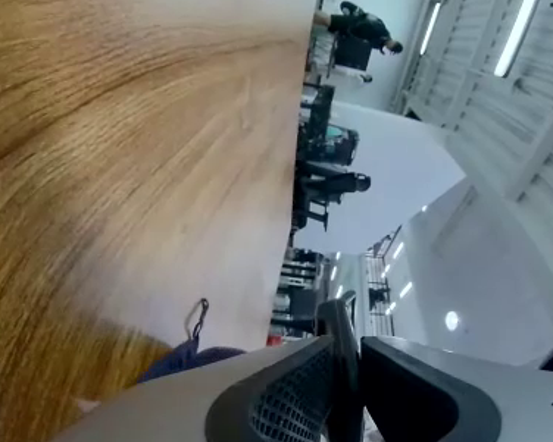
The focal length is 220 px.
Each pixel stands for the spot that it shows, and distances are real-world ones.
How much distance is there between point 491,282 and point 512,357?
183.6 centimetres

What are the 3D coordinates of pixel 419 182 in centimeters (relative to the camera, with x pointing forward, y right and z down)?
(344.4, 255.7, -73.6)

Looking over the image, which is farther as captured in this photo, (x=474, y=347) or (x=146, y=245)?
(x=474, y=347)

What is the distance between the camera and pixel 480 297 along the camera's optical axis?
379.8cm

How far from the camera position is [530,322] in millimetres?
2247

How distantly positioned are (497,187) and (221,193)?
2.56 meters

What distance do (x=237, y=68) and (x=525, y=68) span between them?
315.8cm

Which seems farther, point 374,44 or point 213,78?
point 374,44

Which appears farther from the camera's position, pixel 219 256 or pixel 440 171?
pixel 440 171

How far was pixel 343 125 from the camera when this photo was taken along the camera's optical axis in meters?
2.93

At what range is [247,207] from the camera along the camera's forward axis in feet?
1.33

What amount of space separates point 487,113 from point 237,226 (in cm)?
339.0

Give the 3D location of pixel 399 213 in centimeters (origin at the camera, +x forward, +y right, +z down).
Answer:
(425.3, 259.6, -17.6)

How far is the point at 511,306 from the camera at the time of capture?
9.260 ft

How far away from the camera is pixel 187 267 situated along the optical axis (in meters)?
0.23

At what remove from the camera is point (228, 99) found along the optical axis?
244 mm

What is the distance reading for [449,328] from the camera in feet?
15.14

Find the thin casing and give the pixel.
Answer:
(340, 353)
